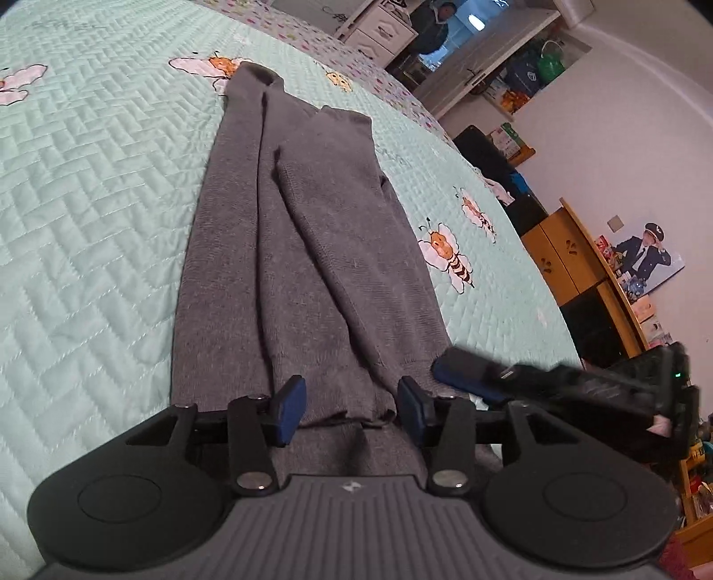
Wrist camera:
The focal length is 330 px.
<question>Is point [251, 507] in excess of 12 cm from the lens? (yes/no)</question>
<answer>No.</answer>
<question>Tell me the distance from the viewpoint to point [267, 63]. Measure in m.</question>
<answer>I'd say 0.442 m.</answer>
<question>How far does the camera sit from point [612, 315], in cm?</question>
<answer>That's 104.8 cm.</answer>
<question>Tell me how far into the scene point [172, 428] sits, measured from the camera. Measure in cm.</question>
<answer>Its depth is about 7.9 cm.</answer>
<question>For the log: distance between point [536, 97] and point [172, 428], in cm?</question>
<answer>About 290.5 cm, straight-line.</answer>
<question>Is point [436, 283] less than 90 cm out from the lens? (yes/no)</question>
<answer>Yes.</answer>
